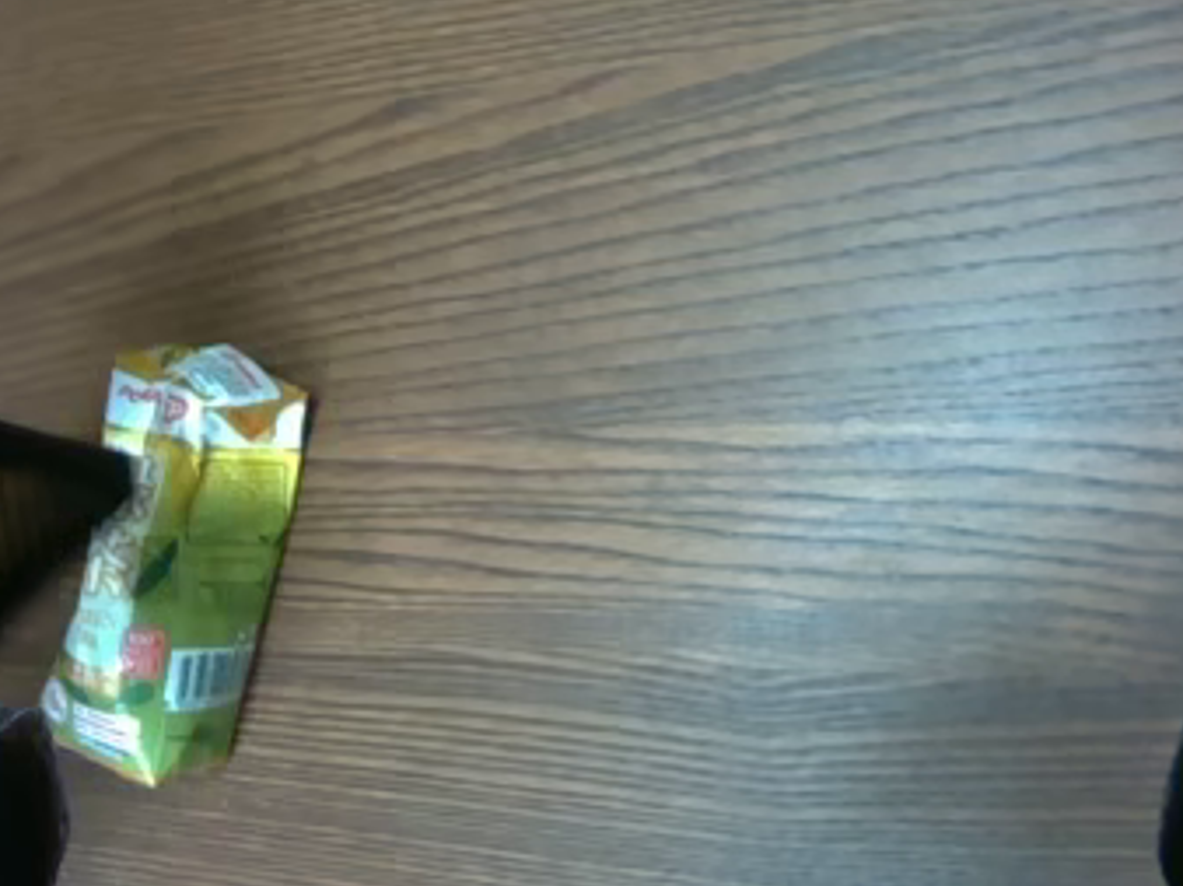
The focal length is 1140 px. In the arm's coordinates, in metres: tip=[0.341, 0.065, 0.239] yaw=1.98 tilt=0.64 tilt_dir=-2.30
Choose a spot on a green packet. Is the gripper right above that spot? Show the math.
Green packet: pixel (204, 421)
Where the gripper would land: (868, 593)
Gap right in the image ≈ -0.206 m
Gap up in the image ≈ 0.051 m
Image right, in the arm's axes = (cos(yaw), sin(yaw)) = (cos(1.98), sin(1.98)) = (-0.398, 0.917)
Image up, in the arm's axes = (-sin(yaw), cos(yaw)) = (-0.917, -0.398)
Move = gap right × image right + gap up × image up = -0.206 × (-0.398, 0.917) + 0.051 × (-0.917, -0.398) = (0.035, -0.209) m
Goal = tip + move = (0.341, 0.065) + (0.035, -0.209) = (0.376, -0.144) m
Distance to move = √(0.035² + (-0.209)²) = 0.212 m
Lined up (within 0.02 m)? 0.212 ≥ 0.02, so no
